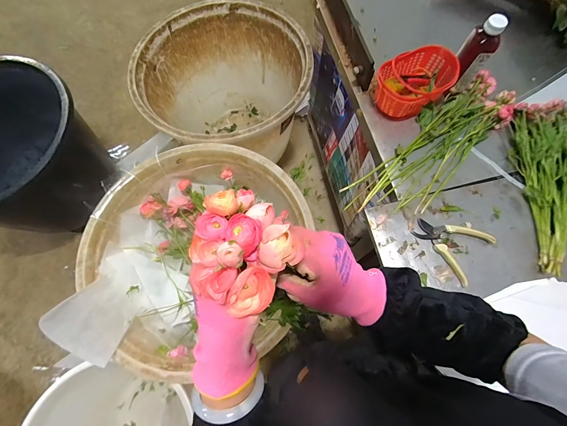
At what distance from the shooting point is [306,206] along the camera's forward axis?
91.5 cm

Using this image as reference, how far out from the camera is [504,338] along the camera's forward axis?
31.6 centimetres

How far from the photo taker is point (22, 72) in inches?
49.54

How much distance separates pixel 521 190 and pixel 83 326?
1.205 m

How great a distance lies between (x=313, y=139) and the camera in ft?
5.526

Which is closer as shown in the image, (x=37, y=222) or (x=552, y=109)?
(x=552, y=109)

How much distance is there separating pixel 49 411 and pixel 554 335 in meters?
1.529

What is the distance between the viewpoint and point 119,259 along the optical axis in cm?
97.1

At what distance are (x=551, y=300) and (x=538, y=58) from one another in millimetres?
803

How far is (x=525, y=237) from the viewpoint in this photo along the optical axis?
66.8cm

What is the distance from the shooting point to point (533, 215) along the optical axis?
26.92 inches

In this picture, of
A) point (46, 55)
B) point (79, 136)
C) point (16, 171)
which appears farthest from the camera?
point (46, 55)

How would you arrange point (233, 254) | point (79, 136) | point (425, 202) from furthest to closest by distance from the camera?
point (79, 136) > point (425, 202) > point (233, 254)

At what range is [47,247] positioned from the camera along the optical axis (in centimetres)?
155.6

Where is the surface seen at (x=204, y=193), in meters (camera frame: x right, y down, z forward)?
(-0.318, -0.079, 1.148)

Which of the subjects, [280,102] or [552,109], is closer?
[552,109]

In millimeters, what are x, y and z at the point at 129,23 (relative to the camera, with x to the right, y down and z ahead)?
(-1211, -1489, 2233)

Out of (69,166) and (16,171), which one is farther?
(16,171)

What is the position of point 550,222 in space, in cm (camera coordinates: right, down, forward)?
(61.4, 2.1, 65.2)

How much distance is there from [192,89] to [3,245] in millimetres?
1310

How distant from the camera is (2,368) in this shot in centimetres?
132.9

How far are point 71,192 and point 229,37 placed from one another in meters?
1.100

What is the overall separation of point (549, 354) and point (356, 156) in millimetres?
836
